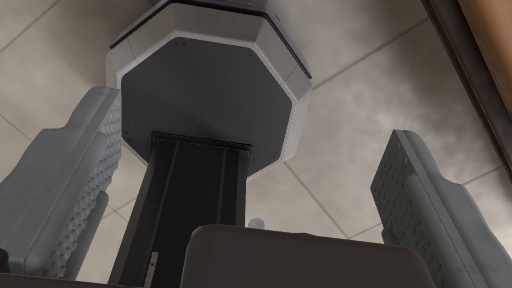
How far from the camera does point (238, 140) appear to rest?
3.506 ft

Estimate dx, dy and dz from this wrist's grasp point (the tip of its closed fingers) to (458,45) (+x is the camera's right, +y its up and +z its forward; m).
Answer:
(0.184, 0.088, 0.235)

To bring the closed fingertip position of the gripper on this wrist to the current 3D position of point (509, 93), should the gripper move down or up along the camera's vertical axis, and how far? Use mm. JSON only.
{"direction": "up", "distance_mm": 43}

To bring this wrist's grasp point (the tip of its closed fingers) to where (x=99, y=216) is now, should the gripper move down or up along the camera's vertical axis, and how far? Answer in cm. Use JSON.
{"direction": "down", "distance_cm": 2.2}

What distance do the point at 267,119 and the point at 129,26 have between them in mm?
421

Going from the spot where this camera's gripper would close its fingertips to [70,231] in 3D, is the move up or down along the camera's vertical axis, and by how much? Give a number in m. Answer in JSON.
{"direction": "down", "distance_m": 0.023}

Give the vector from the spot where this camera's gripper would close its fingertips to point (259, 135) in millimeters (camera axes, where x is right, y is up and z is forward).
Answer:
(9, 20, 903)

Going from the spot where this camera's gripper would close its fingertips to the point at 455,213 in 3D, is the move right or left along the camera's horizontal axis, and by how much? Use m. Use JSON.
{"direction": "right", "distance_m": 0.054}

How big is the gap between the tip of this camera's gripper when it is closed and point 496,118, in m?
0.368

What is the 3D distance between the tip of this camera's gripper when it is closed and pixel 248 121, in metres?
0.883

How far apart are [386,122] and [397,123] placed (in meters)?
0.035

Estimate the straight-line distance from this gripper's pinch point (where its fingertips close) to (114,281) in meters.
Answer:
0.636

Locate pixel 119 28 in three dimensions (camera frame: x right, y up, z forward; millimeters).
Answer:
(-366, 310, 1168)

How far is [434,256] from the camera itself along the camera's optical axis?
0.116 m

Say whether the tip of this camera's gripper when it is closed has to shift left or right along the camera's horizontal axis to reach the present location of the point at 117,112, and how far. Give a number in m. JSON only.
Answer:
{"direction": "left", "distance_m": 0.045}

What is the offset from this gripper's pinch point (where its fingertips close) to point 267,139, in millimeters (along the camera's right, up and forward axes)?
(29, 10, 909)

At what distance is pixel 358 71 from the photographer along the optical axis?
1.239 m

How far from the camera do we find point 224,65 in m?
0.960

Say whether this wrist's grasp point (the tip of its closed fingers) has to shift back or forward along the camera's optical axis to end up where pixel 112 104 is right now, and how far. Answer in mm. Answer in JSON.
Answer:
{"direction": "back", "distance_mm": 21}

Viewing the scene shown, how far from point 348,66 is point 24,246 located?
1.208m
